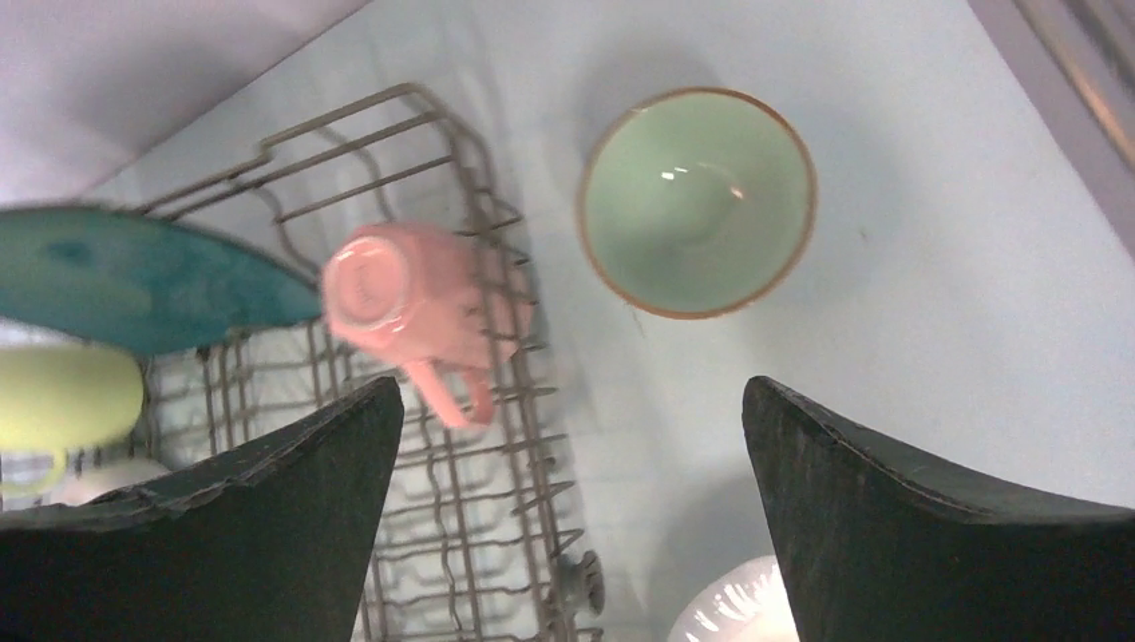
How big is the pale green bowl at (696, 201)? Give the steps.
Physical span ~ 12.1 cm
Edge pixels: (611, 289), (783, 117)
Span in the image = sqrt((783 - 611)**2 + (289 - 117)**2) = 243 px
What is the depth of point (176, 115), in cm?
47.5
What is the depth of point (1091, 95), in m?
0.303
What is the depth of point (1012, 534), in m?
0.056
